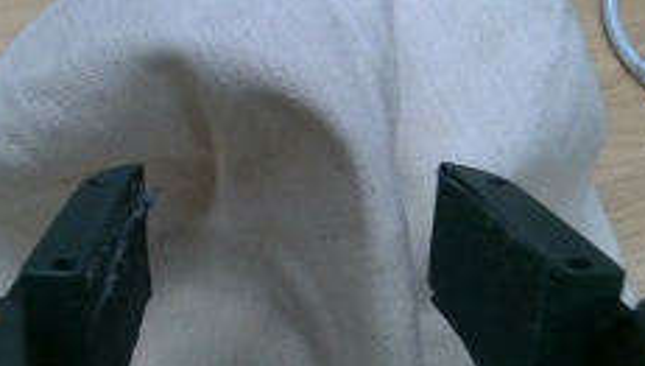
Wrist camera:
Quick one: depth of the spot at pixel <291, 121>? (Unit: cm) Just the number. 10.0
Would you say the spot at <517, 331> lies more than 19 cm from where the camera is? No
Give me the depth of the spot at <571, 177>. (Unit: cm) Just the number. 16.5
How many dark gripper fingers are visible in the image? There are two dark gripper fingers visible.
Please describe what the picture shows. The picture shows a folded, off-white piece of fabric on a light wooden surface, with dark gripper fingers on either side and part of a curved, pale grey object at the upper right.
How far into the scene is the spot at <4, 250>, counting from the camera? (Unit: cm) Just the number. 13.9
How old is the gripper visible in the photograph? Its age cannot be determined.
